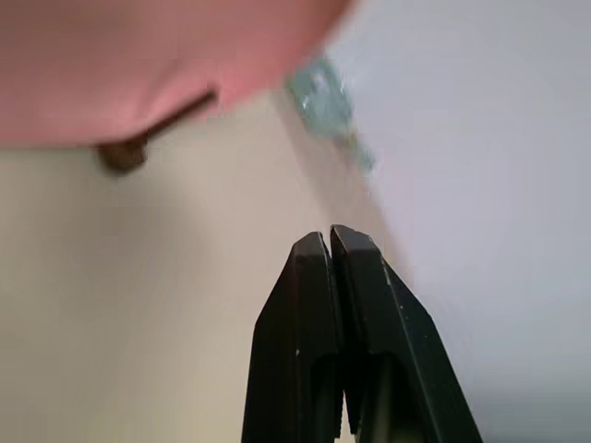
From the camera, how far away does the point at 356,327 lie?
0.061 m

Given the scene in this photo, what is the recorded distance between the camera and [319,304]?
6.6 cm

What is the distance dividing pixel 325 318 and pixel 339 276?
0.014 m

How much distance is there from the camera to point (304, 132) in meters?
0.505

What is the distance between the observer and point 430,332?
0.063m

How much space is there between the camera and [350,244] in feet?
0.258

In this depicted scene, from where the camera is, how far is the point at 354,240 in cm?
8.1

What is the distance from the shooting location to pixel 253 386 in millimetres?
57

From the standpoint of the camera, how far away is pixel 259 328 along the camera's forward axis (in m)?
0.066

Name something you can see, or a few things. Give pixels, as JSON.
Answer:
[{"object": "pink plate", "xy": [139, 55]}]

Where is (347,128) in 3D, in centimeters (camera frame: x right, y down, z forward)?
(9.1, -14.7, 57.9)

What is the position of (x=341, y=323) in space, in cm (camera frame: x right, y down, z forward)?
(0.9, 1.9, 6.6)

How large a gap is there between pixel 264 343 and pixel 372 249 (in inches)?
1.19

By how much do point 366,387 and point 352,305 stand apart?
13mm
